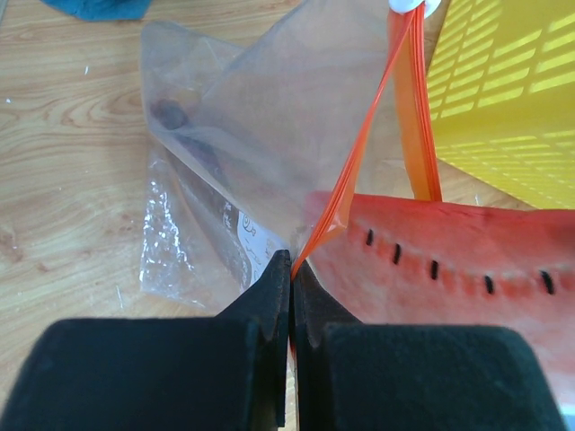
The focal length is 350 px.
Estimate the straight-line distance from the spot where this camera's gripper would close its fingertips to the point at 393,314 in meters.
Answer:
0.047

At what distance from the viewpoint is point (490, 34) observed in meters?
0.294

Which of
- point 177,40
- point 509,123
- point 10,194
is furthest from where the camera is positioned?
point 177,40

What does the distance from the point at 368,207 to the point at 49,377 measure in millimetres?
134

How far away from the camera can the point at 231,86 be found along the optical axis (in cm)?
33.5

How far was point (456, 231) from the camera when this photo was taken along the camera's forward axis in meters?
0.132

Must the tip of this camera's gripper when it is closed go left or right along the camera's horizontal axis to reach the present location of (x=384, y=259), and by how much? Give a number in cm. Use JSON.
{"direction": "right", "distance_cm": 3.9}

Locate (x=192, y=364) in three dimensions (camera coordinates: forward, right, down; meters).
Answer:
(0.032, -0.009, 0.013)

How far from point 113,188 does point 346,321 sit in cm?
28.8

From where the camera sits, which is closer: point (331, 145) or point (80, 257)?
point (80, 257)

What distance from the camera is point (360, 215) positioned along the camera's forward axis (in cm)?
15.2

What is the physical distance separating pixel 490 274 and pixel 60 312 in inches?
12.92

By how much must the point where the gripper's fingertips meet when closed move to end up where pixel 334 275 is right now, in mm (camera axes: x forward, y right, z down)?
(7, 19, 7)

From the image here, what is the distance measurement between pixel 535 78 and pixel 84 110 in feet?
1.140

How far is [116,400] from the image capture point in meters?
0.030

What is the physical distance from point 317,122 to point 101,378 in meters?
0.358

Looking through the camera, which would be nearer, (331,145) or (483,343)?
(483,343)

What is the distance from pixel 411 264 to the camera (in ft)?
0.454

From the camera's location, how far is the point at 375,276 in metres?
0.146

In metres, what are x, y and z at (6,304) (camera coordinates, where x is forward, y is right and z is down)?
(0.286, -0.237, 0.071)

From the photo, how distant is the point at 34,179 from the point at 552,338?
0.354 meters

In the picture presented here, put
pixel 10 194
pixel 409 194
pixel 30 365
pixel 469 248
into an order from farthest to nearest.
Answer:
1. pixel 409 194
2. pixel 10 194
3. pixel 469 248
4. pixel 30 365

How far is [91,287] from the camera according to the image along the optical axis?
305mm

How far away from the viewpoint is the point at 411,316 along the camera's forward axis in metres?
0.138

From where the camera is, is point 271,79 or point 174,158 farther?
point 271,79

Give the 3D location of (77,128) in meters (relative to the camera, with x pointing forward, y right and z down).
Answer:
(0.296, -0.183, -0.076)

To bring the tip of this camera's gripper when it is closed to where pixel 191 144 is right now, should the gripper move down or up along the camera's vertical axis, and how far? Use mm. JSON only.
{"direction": "up", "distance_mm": 86}
